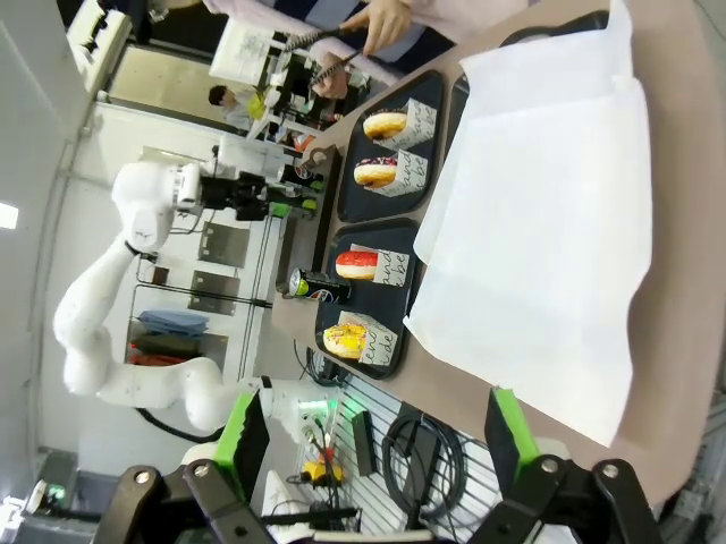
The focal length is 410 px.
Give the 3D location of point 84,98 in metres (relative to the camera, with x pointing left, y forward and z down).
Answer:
(2.518, 2.963, -1.728)

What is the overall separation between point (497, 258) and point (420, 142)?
0.260 metres

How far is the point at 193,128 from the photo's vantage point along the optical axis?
11.519 feet

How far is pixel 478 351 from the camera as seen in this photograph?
0.437m

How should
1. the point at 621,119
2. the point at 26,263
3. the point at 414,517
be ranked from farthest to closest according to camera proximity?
1. the point at 26,263
2. the point at 414,517
3. the point at 621,119

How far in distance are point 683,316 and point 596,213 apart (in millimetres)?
124

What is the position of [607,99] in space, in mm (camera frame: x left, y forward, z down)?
(-247, 328, -183)

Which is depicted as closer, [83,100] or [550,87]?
[550,87]

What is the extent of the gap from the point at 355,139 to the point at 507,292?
49.2 cm

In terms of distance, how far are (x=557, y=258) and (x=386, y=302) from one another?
0.298 m

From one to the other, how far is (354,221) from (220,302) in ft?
10.126

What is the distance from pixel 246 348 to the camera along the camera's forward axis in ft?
11.989

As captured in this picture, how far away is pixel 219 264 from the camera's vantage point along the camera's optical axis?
358.0 centimetres

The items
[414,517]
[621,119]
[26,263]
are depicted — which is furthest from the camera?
[26,263]

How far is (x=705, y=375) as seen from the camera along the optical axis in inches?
9.66

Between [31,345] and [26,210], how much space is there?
1.226 meters

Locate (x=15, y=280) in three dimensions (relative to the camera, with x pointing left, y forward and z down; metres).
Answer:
(2.734, 2.508, -0.035)

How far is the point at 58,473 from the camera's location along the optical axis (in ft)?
9.439

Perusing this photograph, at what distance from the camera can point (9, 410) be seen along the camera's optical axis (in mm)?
2478

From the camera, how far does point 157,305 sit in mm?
3367

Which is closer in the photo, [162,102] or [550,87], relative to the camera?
[550,87]

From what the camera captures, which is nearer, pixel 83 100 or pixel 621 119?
pixel 621 119

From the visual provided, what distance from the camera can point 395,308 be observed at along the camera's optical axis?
0.600 m
